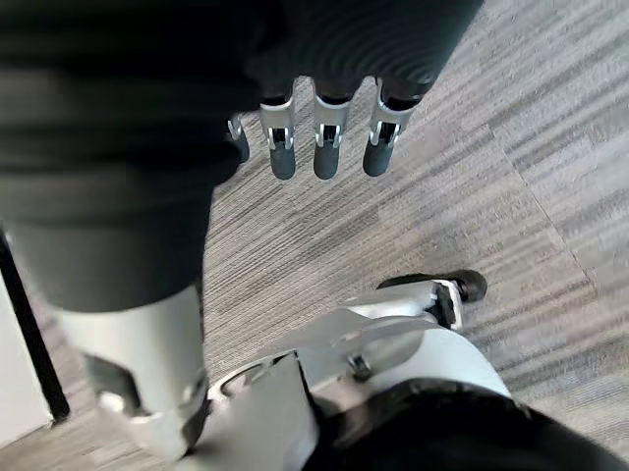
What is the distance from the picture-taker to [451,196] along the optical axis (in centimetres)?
51.7

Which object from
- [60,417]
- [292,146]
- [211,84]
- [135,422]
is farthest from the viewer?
[60,417]

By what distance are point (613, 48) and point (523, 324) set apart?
0.459m

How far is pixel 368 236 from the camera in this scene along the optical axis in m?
0.559

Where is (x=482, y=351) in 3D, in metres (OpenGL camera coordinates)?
(0.293, -0.175, -0.495)

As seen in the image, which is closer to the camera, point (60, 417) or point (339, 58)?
point (339, 58)

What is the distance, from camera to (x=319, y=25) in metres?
0.055

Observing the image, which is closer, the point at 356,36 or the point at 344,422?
the point at 356,36

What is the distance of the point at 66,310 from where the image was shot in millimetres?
61

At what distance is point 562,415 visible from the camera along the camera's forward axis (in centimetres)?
45.4

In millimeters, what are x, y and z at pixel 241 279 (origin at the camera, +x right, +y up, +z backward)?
(-139, -69, -633)

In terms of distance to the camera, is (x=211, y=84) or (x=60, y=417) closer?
(x=211, y=84)

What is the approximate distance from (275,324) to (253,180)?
307 millimetres

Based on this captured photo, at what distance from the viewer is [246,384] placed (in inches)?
7.00

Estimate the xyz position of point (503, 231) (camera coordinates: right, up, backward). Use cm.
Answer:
(32.7, 2.6, -49.2)

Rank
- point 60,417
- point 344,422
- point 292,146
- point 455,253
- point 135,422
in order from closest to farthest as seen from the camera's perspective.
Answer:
point 135,422 < point 344,422 < point 292,146 < point 455,253 < point 60,417

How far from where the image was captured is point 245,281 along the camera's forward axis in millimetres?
630

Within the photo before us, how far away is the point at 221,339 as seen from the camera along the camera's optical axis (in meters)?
0.648

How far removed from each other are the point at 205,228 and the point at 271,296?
554mm

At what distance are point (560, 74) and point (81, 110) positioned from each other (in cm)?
66.8

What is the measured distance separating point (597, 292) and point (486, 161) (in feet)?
0.861

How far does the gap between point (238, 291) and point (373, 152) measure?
1.716ft

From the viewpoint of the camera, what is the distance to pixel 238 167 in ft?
0.208
